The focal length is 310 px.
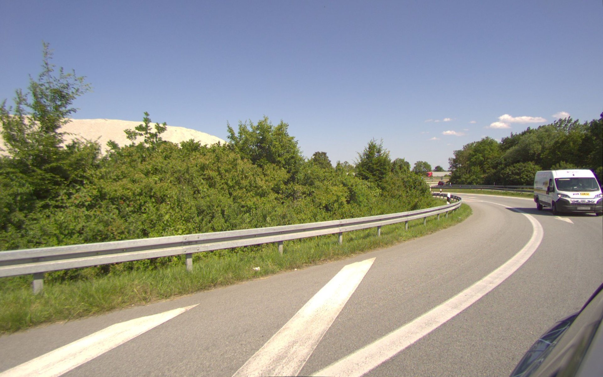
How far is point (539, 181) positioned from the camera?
21060 mm

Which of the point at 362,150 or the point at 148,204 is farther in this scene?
the point at 362,150

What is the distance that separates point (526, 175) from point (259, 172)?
6190cm

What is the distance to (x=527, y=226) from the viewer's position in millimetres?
11958

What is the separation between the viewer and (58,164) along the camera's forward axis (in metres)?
7.11

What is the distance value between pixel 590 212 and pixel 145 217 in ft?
73.6

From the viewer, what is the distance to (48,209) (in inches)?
278

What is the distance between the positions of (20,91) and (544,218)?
19987 mm

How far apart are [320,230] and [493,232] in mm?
7034

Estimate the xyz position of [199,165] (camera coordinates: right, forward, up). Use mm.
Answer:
(-3424, 10885, 659)

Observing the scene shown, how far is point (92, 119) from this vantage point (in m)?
28.6

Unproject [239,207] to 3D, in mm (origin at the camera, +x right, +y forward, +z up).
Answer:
(-1994, 10789, -738)

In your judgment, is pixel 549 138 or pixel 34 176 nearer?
pixel 34 176

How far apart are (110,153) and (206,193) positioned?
3.02m

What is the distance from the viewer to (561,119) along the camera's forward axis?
199 feet

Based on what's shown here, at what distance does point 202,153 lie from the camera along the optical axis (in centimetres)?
1236

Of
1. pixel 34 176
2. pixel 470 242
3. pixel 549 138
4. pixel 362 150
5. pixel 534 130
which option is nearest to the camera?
pixel 34 176

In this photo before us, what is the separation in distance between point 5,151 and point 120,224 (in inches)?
114

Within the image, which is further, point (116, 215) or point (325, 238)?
point (325, 238)

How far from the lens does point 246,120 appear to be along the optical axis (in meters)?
13.3

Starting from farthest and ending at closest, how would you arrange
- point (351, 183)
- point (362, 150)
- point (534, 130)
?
point (534, 130) > point (362, 150) > point (351, 183)

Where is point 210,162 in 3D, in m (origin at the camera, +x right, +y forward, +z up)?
(-3.15, 11.32, 0.77)

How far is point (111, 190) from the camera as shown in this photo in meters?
7.00
